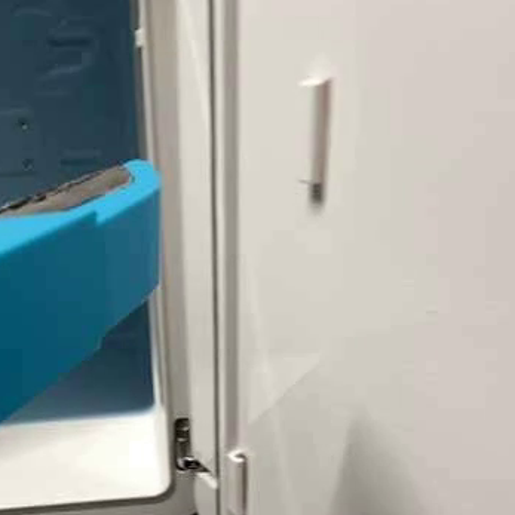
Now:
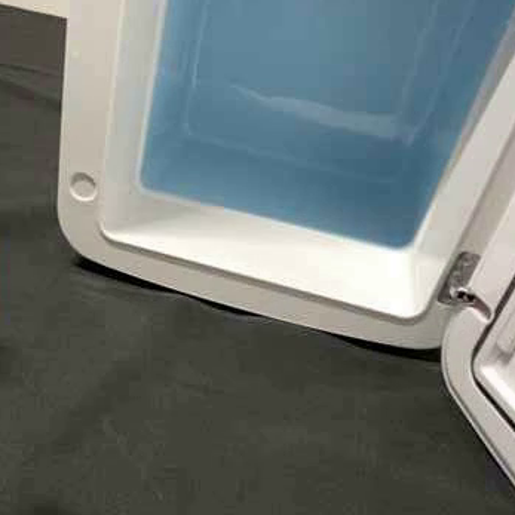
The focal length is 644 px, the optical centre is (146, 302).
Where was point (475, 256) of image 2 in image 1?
[188, 420]
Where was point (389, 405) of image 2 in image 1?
out of view
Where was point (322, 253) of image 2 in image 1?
[70, 446]
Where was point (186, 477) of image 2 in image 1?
out of view
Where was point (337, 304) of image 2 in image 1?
[89, 506]
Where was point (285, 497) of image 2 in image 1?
out of view
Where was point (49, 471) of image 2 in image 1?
out of view
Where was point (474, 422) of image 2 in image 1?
out of view
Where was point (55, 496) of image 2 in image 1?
out of view
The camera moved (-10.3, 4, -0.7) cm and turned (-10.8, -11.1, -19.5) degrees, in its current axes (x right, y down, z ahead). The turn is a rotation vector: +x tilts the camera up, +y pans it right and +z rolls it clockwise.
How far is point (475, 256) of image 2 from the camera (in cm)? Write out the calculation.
Match in image 1: (188, 420)
Lens distortion: small
With the camera's turn undone = (188, 420) rotated by (10.8, 11.1, 19.5) degrees = (290, 329)
Disparity in x = 290 − 475 = -185 px
Pixels from centre = 290 − 146 = 144 px
Depth = (focal length × move right − pixels from centre × move ahead) ÷ disparity = (644 × (-10.3) − 144 × (-0.7)) ÷ (-185) = (-6633.2 − (-100.8)) ÷ (-185) = -6532.4 ÷ (-185) = 35.3 cm
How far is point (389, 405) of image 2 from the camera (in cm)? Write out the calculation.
Match in image 1: out of view, so can't triangulate
Depth by eye ≈ 36.2 cm
